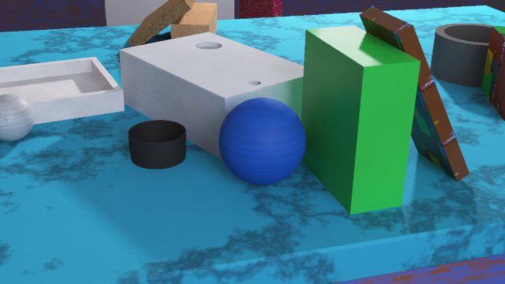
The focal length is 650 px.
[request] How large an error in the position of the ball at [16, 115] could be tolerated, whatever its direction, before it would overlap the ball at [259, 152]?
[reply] ~17.5 cm.
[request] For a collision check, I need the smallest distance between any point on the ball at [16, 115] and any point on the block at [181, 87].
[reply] ~9.9 cm.
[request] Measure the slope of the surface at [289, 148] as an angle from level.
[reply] ~78 degrees.
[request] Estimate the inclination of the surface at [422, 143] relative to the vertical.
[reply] ~29 degrees.
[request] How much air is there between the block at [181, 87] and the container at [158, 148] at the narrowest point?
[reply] ~1.5 cm.
